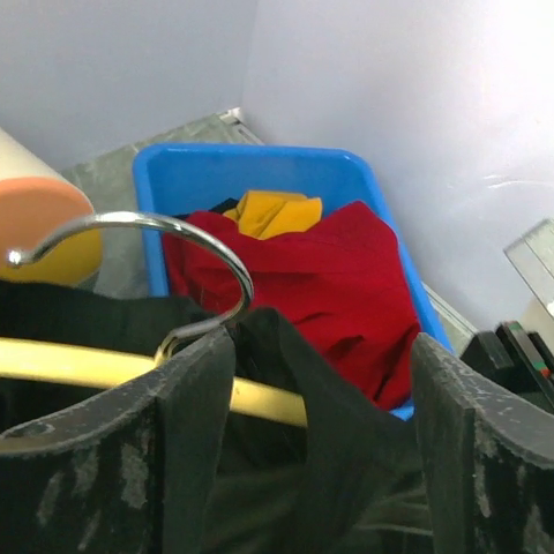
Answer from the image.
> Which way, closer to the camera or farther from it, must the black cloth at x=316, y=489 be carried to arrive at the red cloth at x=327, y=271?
Farther
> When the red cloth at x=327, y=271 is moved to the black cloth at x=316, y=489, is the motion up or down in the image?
Down
